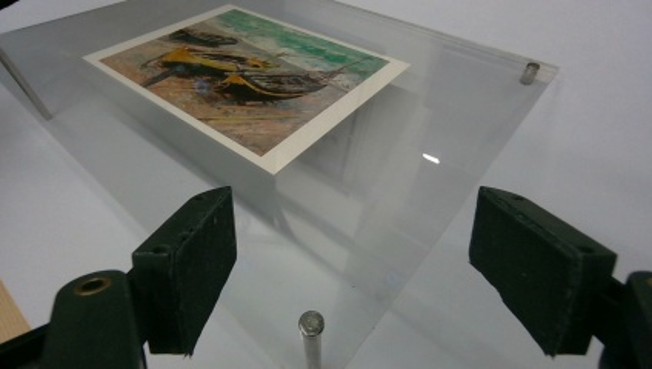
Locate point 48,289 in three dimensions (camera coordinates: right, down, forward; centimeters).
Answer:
(-16.3, 6.2, 19.5)

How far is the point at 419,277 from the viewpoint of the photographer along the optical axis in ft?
0.546

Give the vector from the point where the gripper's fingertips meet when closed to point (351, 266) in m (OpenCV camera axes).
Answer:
(0.005, 0.037, 0.062)

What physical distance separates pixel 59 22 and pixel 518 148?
0.480m

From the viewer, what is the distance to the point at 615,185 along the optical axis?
0.572 feet

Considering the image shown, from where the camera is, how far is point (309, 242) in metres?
0.186

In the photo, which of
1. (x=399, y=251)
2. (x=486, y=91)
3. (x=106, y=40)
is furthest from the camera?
(x=106, y=40)

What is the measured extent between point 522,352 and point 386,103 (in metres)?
0.161

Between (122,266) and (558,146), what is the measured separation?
26.4 centimetres

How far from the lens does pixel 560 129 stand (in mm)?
198

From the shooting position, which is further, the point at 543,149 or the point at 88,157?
the point at 88,157

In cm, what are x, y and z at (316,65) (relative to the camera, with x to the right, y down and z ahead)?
(-0.6, -7.7, 21.5)

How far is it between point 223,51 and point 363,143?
11.5cm

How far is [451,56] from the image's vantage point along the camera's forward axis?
246mm

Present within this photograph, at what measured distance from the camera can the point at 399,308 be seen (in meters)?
0.160

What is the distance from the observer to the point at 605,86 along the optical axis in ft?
0.686

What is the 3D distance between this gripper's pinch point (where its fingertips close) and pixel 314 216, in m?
0.083

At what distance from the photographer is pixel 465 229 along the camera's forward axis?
0.175 m

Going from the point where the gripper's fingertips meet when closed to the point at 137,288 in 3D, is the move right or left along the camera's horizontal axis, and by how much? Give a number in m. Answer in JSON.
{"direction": "left", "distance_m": 0.045}

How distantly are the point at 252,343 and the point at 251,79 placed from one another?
0.484 feet

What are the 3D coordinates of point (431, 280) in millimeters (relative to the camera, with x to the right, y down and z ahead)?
(52, 48, 165)

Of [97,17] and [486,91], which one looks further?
[97,17]

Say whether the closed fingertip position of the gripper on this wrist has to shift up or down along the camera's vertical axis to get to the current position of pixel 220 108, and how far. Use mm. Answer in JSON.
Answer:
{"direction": "up", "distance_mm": 48}

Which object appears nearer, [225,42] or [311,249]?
[311,249]

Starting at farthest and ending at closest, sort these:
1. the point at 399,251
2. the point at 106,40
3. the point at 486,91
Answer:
the point at 106,40
the point at 486,91
the point at 399,251

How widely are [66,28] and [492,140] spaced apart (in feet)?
1.453

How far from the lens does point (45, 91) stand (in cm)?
30.6
